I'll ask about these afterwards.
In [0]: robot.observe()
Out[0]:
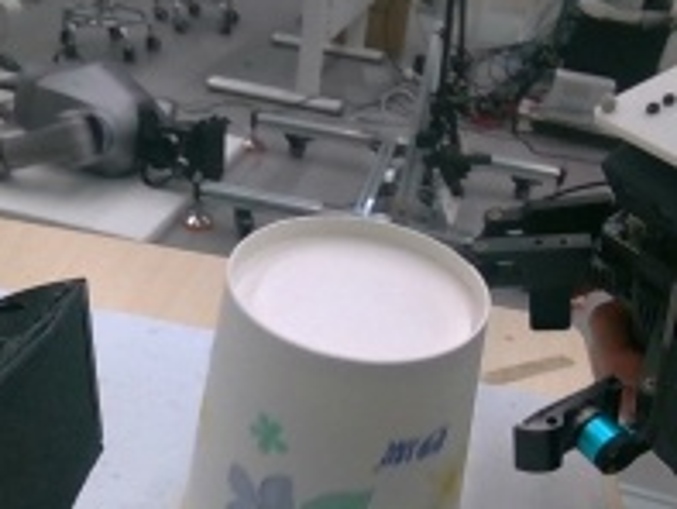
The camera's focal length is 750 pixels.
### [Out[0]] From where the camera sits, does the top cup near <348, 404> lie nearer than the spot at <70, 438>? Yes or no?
no

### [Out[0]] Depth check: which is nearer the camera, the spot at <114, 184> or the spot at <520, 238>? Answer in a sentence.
Between the spot at <114, 184> and the spot at <520, 238>, the one more in the foreground is the spot at <520, 238>.

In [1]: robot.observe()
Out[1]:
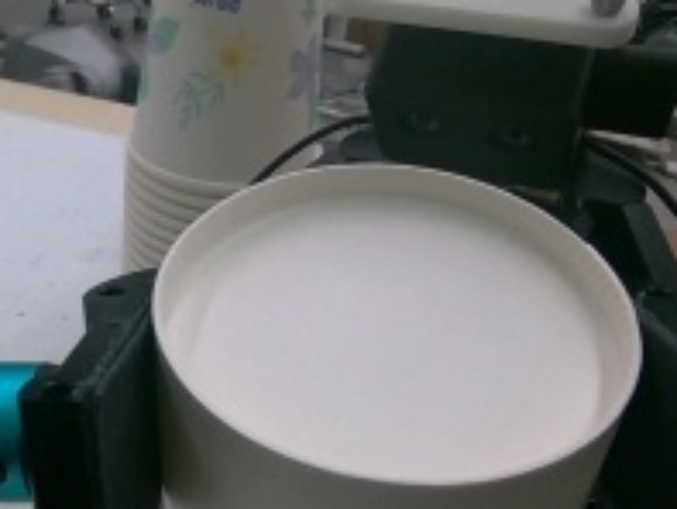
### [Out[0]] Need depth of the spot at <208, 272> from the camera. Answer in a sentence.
Looking through the camera, the spot at <208, 272> is about 51.7 cm away.

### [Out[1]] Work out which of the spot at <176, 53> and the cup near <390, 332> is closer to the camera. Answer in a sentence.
In the comparison between the spot at <176, 53> and the cup near <390, 332>, the closer to the camera is the cup near <390, 332>.

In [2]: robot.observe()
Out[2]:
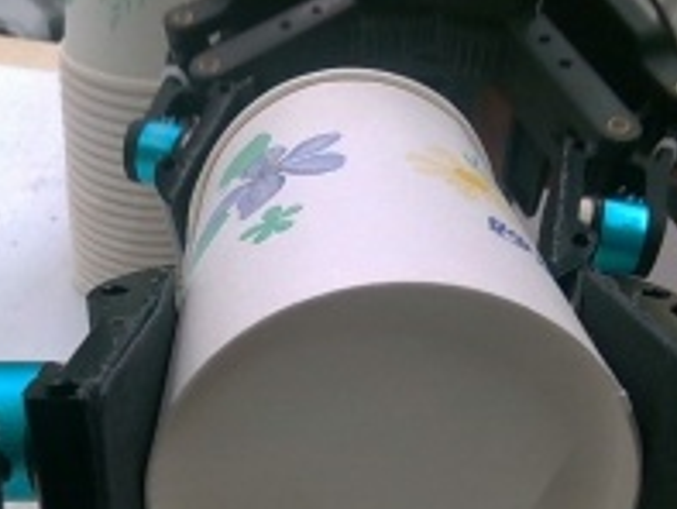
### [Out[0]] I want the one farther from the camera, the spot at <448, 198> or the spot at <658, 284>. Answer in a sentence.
Out of the spot at <448, 198> and the spot at <658, 284>, the one further from the camera is the spot at <448, 198>.

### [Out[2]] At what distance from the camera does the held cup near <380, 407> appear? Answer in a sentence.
The distance between the camera and the held cup near <380, 407> comes out to 7.9 cm.

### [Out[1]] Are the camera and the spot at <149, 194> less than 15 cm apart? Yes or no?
no

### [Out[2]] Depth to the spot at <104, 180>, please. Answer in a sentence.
The camera depth at the spot at <104, 180> is 27.4 cm.

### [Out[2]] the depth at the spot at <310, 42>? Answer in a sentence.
Looking through the camera, the spot at <310, 42> is about 18.7 cm away.

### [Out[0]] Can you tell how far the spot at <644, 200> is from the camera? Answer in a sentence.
Relative to the camera, the spot at <644, 200> sits at a depth of 27.6 cm.

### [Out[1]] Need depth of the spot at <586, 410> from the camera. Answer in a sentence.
The spot at <586, 410> is at a depth of 7.3 cm.

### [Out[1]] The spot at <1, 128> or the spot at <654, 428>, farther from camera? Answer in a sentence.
When the spot at <1, 128> and the spot at <654, 428> are compared by camera distance, the farther is the spot at <1, 128>.

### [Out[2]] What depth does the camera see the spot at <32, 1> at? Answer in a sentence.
The spot at <32, 1> appears at a camera distance of 187.7 cm.

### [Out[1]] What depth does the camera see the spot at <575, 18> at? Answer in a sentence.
The camera sees the spot at <575, 18> at a depth of 12.9 cm.

